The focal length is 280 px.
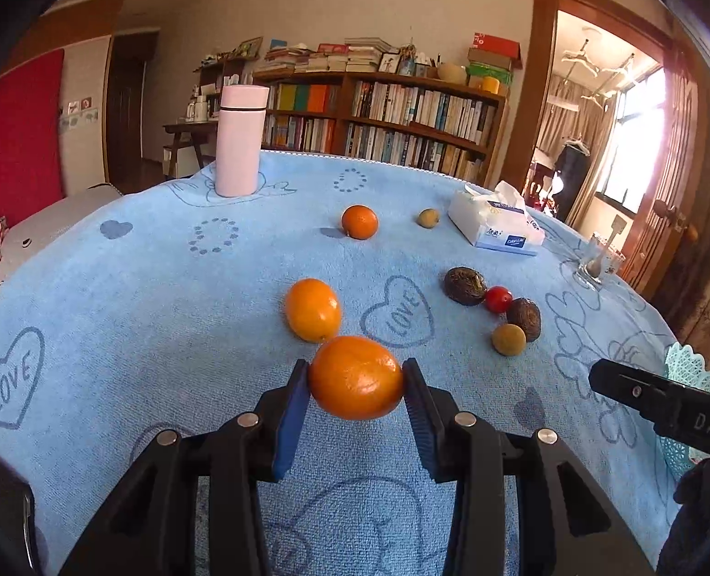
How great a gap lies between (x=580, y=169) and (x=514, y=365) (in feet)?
15.560

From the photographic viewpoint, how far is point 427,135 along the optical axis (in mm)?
1145

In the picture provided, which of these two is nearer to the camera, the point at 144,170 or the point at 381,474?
the point at 381,474

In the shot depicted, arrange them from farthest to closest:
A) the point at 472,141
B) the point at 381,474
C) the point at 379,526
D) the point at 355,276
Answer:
the point at 472,141 → the point at 355,276 → the point at 381,474 → the point at 379,526

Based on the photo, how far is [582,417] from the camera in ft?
0.489

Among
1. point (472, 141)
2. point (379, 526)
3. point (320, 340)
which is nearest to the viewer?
point (379, 526)

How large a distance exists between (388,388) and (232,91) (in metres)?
0.362

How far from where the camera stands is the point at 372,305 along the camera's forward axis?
0.217m

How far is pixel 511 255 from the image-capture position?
33.4 centimetres

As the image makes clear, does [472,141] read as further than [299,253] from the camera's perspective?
Yes

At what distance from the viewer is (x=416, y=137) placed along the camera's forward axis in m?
1.212

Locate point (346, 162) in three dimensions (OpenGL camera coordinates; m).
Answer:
(-0.015, 0.218, -0.454)

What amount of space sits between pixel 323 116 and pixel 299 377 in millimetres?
1647

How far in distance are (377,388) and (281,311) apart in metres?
0.112

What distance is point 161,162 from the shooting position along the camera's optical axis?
2959 mm

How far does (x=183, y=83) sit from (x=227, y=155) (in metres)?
3.524

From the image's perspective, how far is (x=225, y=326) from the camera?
173mm

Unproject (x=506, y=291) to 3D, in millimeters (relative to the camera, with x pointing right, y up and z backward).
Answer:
(135, -3, -227)

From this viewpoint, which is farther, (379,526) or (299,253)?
(299,253)

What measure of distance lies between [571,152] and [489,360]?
4.769 m

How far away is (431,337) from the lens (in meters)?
0.201

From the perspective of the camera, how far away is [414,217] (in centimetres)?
36.9

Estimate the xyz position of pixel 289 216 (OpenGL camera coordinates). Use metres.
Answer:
(-0.074, 0.083, -0.309)
